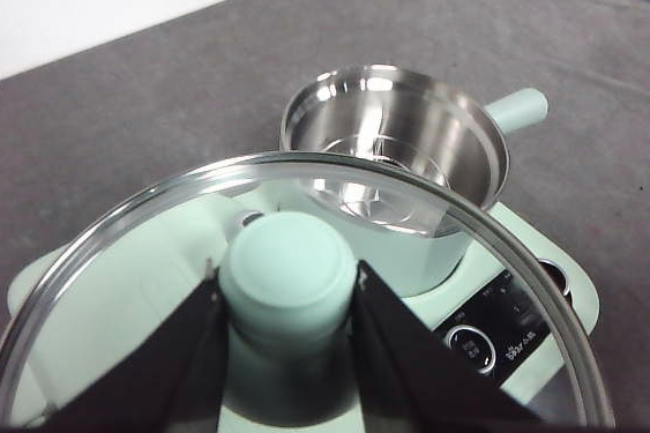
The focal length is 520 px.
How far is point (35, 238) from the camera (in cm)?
45.7
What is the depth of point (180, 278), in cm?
34.4
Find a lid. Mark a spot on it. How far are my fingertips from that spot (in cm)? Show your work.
Where the fingertips would meet: pixel (293, 282), depth ≈ 12.3 cm
Lid: pixel (89, 303), depth ≈ 35.3 cm
Ahead = object depth - fingertip depth = 35.3 - 12.3 = 23.0 cm
Right of the fingertips ≈ -13.5 cm
Down from the fingertips ≈ 6.9 cm
Straight-line distance = √(ahead² + right² + down²) = √(23.0² + (-13.5)² + 6.9²) = 27.5 cm
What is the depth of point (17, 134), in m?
0.541
